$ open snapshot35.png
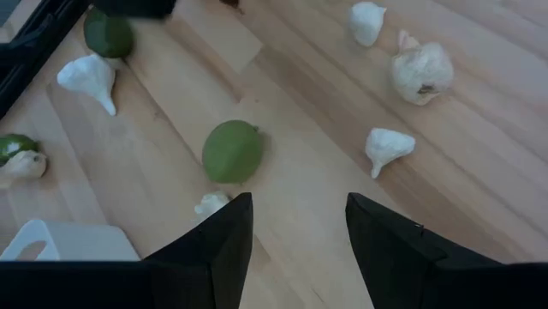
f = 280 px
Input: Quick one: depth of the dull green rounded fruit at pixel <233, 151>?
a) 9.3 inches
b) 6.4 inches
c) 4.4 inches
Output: a)
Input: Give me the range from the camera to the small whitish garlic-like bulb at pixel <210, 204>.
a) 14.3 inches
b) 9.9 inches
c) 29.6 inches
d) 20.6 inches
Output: b)
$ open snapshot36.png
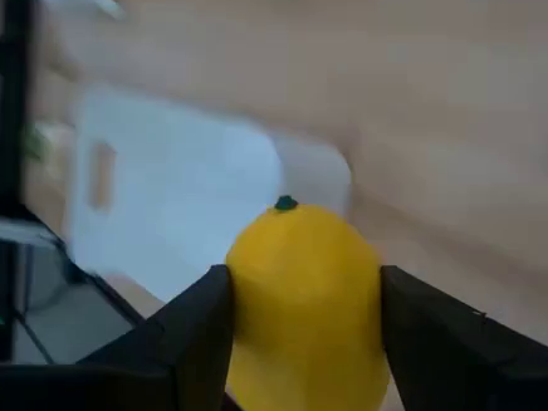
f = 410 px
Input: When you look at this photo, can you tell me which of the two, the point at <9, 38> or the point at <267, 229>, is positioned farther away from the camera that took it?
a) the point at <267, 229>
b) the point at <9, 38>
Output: b)
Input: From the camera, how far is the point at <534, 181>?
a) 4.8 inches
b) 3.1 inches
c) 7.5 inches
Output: c)
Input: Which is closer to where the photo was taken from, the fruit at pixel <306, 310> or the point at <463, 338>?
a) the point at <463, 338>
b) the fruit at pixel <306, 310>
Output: a)
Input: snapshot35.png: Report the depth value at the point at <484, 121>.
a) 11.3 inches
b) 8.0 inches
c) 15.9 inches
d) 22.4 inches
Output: b)
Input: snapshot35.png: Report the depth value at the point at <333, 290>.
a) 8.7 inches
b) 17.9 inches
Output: a)
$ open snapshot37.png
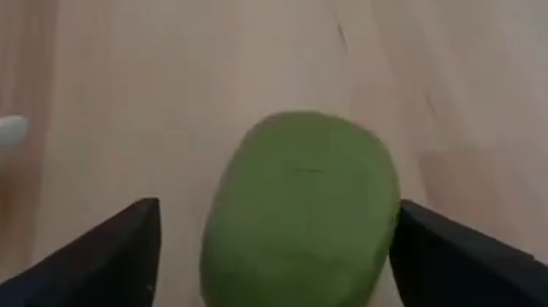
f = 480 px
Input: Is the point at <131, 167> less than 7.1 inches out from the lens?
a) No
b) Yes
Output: b)
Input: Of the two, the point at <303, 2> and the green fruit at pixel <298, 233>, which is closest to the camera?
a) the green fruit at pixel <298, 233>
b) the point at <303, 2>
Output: a)
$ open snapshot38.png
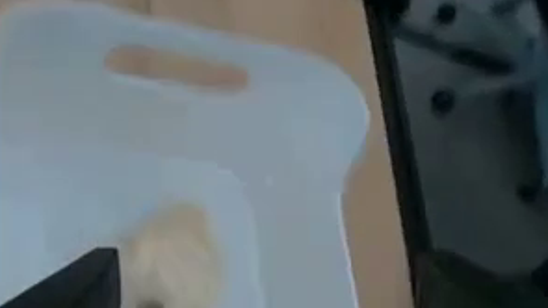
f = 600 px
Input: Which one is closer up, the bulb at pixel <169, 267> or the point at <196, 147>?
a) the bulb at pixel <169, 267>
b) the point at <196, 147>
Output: a)
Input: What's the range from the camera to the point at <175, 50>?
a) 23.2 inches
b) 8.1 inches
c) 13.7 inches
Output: b)
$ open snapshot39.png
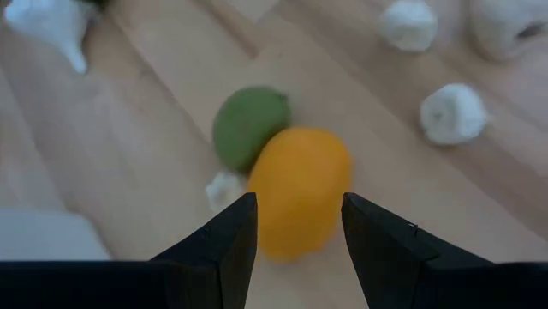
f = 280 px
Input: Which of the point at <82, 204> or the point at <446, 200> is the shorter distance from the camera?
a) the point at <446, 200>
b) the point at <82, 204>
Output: a)
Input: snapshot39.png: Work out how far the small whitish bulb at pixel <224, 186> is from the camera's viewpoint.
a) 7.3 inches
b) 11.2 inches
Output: a)
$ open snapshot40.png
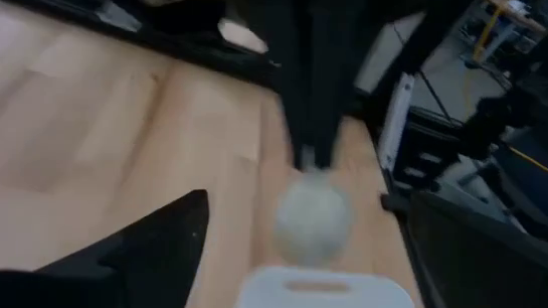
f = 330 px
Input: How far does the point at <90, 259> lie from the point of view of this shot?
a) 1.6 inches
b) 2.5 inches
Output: b)
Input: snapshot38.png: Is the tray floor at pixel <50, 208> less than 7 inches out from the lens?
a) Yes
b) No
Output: b)
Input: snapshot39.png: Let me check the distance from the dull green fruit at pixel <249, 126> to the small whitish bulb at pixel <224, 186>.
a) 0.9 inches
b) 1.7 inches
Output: b)
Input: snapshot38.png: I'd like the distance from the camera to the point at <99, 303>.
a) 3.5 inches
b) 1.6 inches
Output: a)
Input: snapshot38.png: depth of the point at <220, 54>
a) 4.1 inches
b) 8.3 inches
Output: b)
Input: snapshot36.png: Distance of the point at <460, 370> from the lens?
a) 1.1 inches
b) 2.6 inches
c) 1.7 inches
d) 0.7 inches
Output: b)
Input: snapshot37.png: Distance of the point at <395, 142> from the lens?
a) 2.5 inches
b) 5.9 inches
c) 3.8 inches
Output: b)
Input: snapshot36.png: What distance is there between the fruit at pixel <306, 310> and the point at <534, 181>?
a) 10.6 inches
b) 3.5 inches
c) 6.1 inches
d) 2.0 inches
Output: c)
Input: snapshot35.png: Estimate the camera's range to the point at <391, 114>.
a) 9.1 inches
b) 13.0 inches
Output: a)
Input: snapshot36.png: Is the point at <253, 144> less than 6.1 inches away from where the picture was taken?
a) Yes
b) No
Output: b)
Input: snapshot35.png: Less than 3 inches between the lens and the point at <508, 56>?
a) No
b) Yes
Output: a)
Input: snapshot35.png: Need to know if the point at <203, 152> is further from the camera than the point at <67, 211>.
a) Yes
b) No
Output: b)
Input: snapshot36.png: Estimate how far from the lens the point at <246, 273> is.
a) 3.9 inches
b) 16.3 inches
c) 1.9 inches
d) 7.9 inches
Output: a)
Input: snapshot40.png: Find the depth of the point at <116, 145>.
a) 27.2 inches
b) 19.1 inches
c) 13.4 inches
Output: c)
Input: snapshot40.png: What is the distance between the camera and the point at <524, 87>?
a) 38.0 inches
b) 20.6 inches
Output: b)
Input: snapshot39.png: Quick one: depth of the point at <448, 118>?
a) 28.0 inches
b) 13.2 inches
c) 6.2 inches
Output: c)
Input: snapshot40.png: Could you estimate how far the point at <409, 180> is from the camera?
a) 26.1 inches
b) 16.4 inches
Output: a)
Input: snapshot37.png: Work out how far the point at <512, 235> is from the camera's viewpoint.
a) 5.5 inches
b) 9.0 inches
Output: a)
